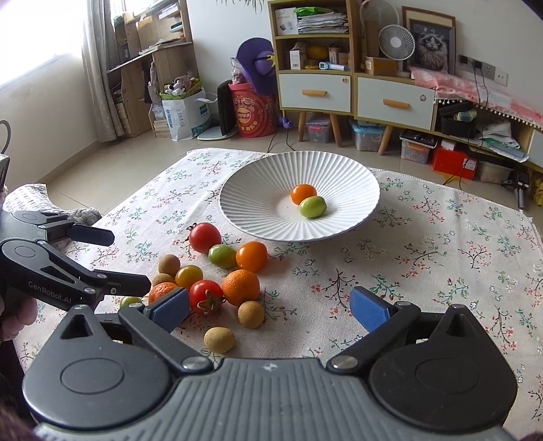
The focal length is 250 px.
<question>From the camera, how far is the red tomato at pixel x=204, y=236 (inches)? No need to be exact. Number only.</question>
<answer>12</answer>
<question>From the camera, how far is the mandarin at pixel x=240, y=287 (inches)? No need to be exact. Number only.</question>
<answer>9</answer>
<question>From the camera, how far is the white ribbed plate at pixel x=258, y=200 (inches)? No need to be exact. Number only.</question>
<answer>14</answer>
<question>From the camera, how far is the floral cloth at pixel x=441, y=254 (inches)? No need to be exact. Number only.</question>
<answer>10</answer>
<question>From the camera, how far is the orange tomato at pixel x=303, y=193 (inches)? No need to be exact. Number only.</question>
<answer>13</answer>
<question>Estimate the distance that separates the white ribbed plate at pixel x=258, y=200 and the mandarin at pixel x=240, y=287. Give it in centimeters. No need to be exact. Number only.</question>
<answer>15</answer>
